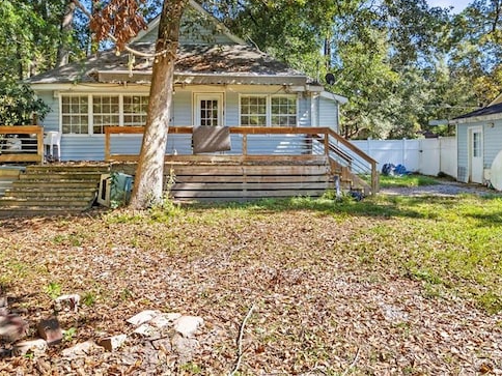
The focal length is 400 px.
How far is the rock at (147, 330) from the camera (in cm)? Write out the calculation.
Edge pixels: (135, 328), (158, 335)
Physical size ≈ 18.6 cm
Size in the image = √((158 - 135)² + (335 - 328)²) = 24 px
Distance = focal length × physical size / size in the image = 400 × 18.6 / 24 = 310.0 cm
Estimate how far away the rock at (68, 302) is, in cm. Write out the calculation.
Edge pixels: (53, 302), (80, 302)
Physical size ≈ 24.4 cm
Size in the image = 80 - 53 = 27 px
Distance = focal length × physical size / size in the image = 400 × 24.4 / 27 = 361.5 cm
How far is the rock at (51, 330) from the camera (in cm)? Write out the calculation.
Edge pixels: (50, 316), (50, 344)
Physical size ≈ 21.1 cm
Size in the image = 344 - 316 = 28 px
Distance = focal length × physical size / size in the image = 400 × 21.1 / 28 = 301.4 cm
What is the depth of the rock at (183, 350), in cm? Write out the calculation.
Edge pixels: (179, 334), (179, 363)
Physical size ≈ 21.2 cm
Size in the image = 363 - 334 = 29 px
Distance = focal length × physical size / size in the image = 400 × 21.2 / 29 = 292.4 cm
